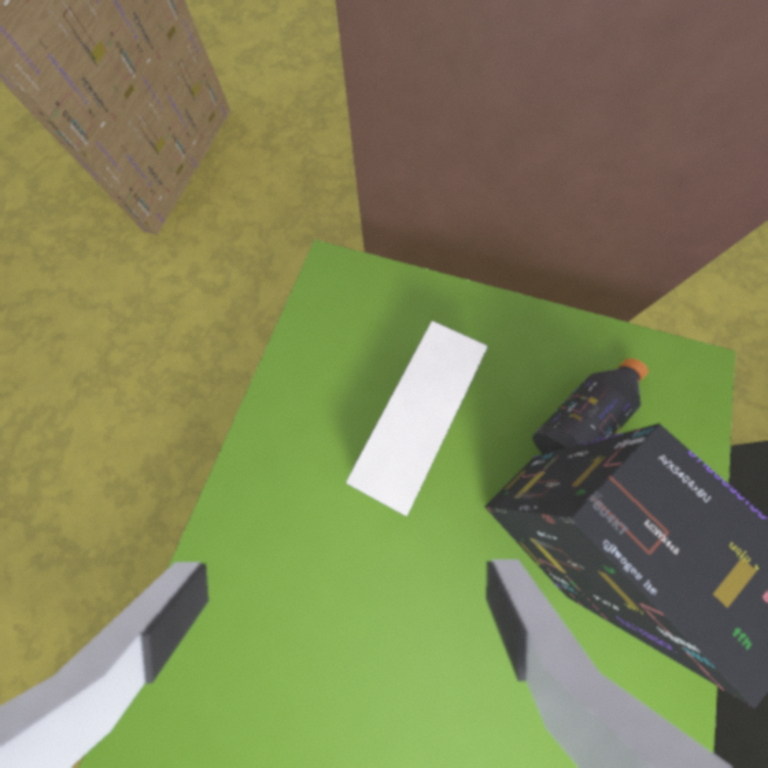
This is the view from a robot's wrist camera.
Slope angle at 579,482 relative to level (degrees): 90
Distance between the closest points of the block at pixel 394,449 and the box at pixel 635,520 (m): 0.086
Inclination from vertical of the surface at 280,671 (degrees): 90
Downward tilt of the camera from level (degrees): 73
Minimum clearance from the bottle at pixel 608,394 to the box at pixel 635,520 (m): 0.010
